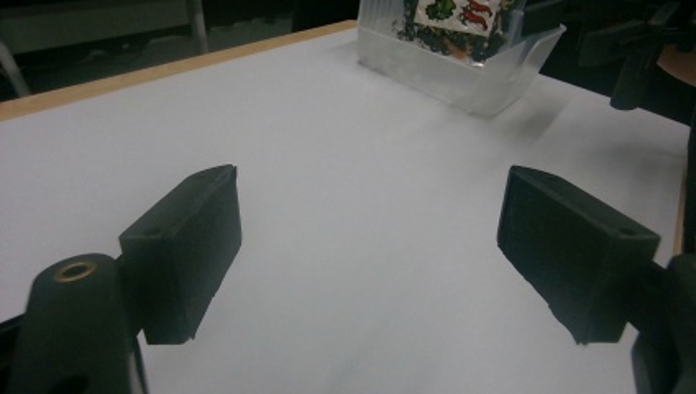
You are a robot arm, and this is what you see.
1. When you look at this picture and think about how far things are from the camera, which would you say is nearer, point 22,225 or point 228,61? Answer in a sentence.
In this photo, of point 22,225 and point 228,61, the one closer to the camera is point 22,225.
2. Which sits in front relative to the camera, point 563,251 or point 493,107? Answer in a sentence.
Comparing point 563,251 and point 493,107, the smaller distance from the camera belongs to point 563,251.
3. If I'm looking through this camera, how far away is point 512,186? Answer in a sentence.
Looking through the camera, point 512,186 is about 9.7cm away.
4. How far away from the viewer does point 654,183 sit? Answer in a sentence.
Relative to the camera, point 654,183 sits at a depth of 36.5cm.
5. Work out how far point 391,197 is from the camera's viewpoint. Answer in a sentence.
Looking through the camera, point 391,197 is about 29.6cm away.
